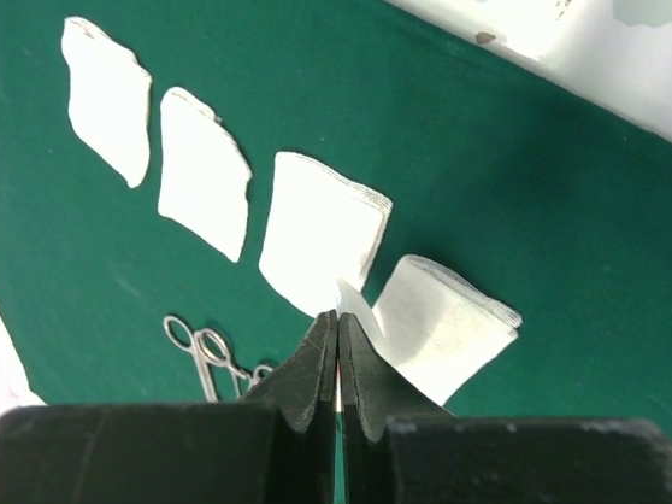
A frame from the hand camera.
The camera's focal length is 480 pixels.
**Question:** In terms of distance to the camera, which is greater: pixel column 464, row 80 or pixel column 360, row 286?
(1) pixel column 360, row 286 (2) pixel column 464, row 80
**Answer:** 1

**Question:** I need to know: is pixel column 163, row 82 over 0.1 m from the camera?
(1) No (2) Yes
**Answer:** 2

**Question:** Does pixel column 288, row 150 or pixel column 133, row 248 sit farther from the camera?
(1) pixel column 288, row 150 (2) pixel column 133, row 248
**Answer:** 2

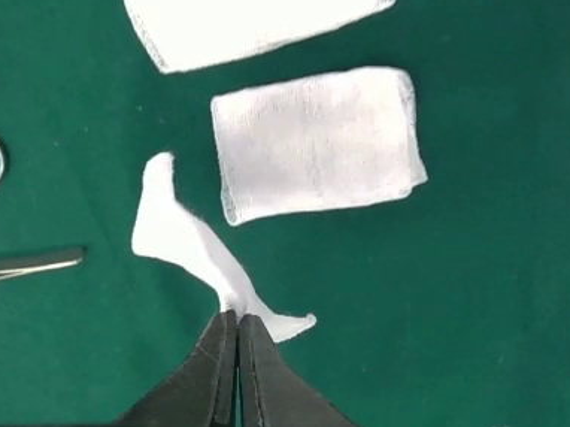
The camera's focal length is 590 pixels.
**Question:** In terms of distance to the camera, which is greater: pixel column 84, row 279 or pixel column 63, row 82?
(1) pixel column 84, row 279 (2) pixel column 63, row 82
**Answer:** 1

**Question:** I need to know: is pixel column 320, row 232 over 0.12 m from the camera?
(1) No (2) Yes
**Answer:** 2

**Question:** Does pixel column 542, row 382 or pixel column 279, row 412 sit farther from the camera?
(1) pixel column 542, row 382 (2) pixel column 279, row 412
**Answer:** 1

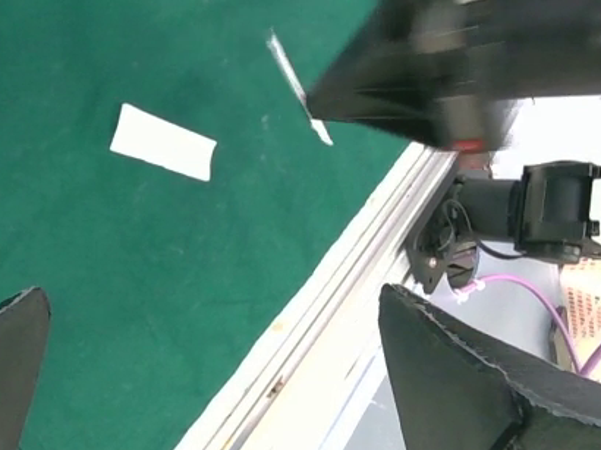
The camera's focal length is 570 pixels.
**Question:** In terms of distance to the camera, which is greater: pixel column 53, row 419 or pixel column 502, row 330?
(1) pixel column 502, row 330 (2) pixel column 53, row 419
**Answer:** 1

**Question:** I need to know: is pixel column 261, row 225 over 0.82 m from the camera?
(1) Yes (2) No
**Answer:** 2

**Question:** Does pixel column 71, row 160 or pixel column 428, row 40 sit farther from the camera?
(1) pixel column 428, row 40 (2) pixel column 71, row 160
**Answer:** 2

